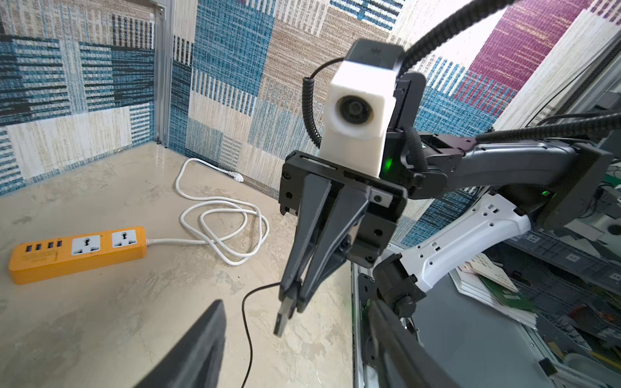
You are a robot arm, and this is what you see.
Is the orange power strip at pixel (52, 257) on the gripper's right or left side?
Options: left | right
left

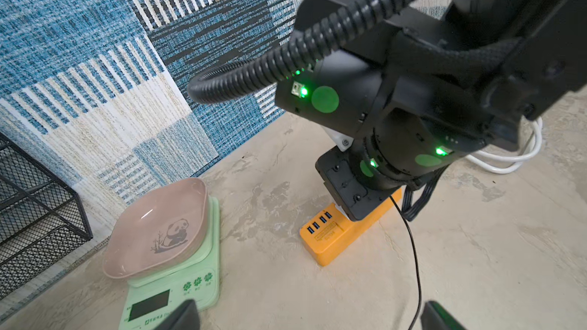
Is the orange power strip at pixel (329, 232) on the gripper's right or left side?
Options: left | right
right

